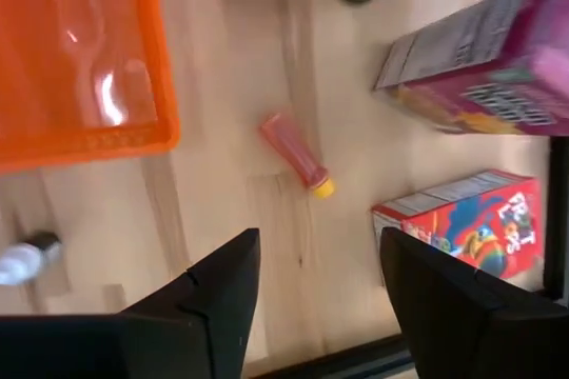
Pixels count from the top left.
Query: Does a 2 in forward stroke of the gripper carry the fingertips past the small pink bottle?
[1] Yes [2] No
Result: 2
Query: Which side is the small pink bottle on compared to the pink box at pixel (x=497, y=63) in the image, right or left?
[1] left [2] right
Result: 1
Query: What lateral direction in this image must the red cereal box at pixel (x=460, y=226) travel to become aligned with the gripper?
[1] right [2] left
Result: 2
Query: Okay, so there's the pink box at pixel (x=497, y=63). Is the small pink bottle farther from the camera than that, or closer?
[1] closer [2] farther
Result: 2
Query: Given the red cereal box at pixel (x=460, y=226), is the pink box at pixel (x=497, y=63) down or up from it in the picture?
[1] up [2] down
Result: 1
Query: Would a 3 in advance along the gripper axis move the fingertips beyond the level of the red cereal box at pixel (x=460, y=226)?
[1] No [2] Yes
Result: 1
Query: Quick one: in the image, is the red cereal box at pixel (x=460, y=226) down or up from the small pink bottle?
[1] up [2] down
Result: 2
